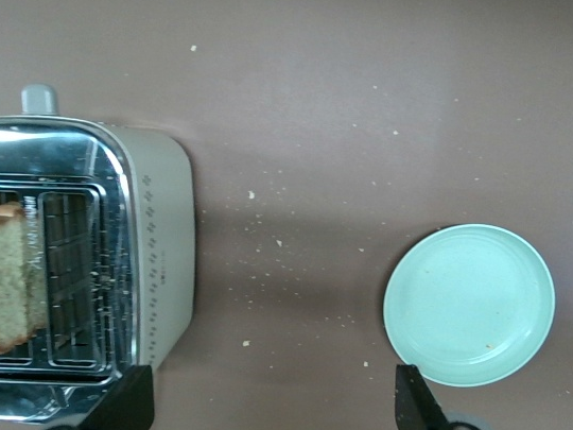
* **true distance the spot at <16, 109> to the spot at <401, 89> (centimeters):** 44.5
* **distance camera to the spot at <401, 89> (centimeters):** 46.0
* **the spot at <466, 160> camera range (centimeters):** 46.7
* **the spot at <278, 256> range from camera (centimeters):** 49.4
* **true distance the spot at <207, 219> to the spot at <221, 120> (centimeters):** 11.6
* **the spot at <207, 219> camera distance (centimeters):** 49.3
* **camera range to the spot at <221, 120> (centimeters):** 47.6
